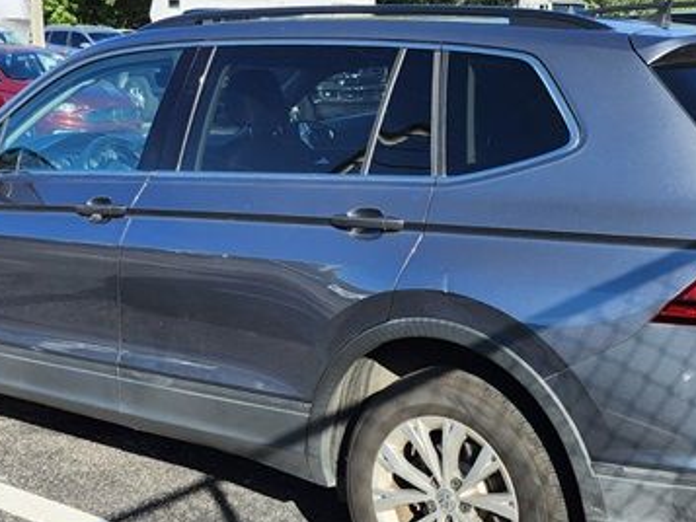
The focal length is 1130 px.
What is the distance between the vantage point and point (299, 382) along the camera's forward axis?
11.8 ft

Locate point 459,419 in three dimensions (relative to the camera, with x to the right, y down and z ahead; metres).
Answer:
(0.32, 0.45, 3.22)

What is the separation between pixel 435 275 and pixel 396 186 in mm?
344

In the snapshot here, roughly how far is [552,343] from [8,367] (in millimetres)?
2437

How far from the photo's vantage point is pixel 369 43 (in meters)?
3.66

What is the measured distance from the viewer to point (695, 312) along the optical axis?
9.22ft

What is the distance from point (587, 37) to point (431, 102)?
500 millimetres

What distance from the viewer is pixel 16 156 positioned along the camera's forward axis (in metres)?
4.60

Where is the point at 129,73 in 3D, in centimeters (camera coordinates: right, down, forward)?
(-82, -71, 432)

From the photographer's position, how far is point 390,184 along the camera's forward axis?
3423 millimetres

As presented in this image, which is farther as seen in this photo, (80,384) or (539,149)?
(80,384)

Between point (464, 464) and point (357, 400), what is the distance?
1.37 ft

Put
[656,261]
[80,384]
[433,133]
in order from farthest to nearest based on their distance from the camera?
[80,384], [433,133], [656,261]

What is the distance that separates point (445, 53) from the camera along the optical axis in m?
3.47

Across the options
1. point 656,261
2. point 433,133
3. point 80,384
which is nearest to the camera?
point 656,261

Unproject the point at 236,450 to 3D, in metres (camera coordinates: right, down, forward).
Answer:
(-0.38, 0.65, 3.87)

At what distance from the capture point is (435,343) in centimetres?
330

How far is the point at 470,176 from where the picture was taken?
10.7 feet

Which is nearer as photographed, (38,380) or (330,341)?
(330,341)

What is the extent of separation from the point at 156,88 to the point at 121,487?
1.54 metres

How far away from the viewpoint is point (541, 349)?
3.01 metres

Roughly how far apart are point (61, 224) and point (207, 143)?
0.70 meters

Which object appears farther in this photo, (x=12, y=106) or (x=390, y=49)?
(x=12, y=106)
